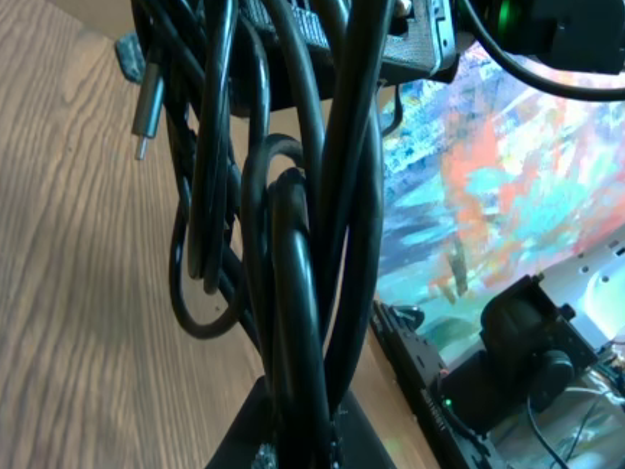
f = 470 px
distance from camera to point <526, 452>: 437 mm.
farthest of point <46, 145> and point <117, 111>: Point <117, 111>.
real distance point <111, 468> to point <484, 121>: 980 mm.
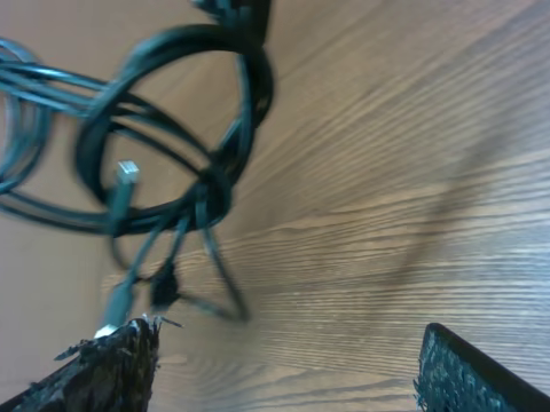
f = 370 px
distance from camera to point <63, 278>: 917 mm.
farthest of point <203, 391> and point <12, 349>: Point <12, 349>.
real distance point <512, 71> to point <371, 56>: 152 mm.
